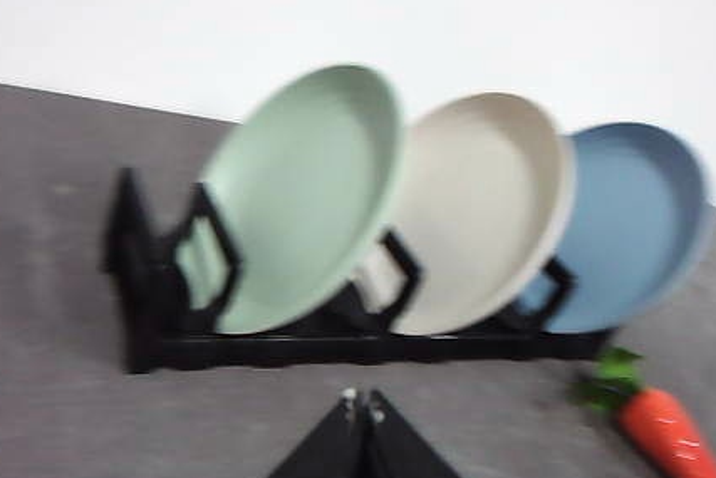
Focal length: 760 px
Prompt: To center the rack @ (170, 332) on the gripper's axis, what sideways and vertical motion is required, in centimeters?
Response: left by 12.0 centimeters / down by 13.5 centimeters

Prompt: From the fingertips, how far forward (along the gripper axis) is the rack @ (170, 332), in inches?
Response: 12.3 inches

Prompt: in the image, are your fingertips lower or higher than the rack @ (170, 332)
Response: lower

